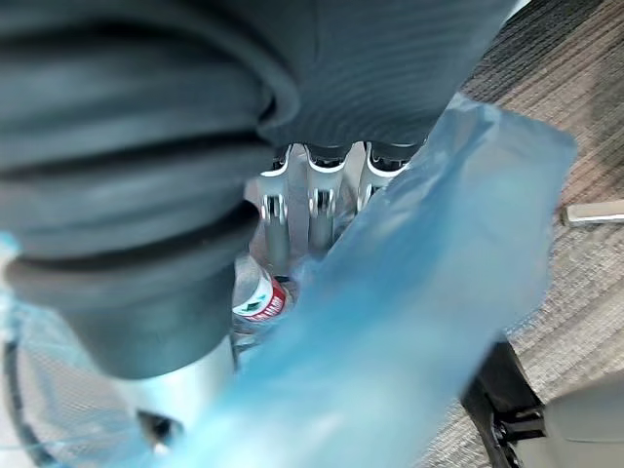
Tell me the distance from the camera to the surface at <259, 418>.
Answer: 7.0 centimetres
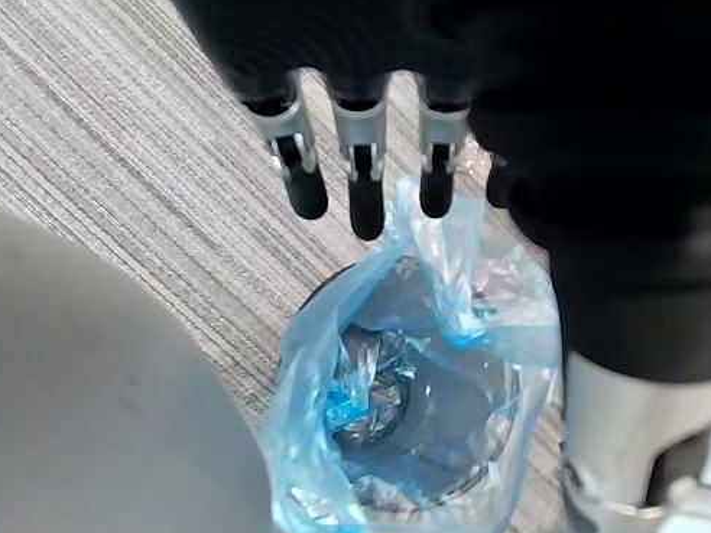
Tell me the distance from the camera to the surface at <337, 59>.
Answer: 7.2 centimetres
